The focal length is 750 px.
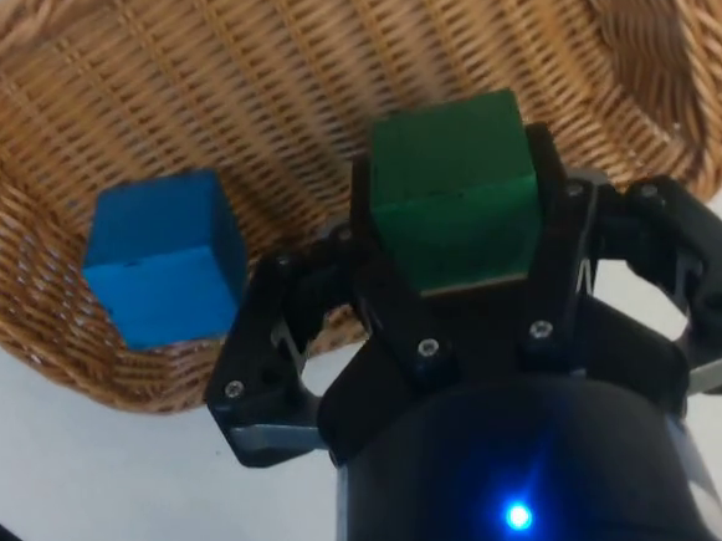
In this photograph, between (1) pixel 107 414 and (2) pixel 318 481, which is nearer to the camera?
(1) pixel 107 414

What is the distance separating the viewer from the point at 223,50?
28.5cm

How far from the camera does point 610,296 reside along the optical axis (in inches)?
15.97

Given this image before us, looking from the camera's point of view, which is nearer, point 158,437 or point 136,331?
point 136,331

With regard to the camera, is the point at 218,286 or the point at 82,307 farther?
the point at 82,307

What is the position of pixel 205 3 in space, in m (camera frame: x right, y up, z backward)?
(-0.056, 0.096, -0.273)

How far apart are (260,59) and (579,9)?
0.396 ft

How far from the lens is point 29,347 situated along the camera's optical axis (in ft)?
1.046

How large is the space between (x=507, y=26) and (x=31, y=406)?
13.23 inches

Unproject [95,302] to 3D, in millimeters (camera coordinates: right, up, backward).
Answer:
(-121, -15, -345)

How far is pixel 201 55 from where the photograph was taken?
0.937ft

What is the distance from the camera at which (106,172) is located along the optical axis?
315 millimetres

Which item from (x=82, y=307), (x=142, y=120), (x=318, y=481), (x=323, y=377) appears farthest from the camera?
(x=318, y=481)

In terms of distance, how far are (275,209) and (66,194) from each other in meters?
0.089

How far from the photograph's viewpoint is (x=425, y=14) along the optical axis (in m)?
0.281

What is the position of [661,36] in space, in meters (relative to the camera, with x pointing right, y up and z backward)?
(0.100, 0.078, -0.255)

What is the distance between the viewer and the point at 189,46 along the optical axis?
0.283m

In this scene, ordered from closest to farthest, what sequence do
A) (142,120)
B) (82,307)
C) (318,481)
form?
(142,120), (82,307), (318,481)

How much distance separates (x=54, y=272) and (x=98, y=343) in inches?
1.49

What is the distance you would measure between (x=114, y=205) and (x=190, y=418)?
0.621 feet

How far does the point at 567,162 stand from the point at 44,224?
0.731 ft

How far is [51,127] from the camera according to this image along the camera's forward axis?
0.301m

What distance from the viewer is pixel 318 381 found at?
438 millimetres
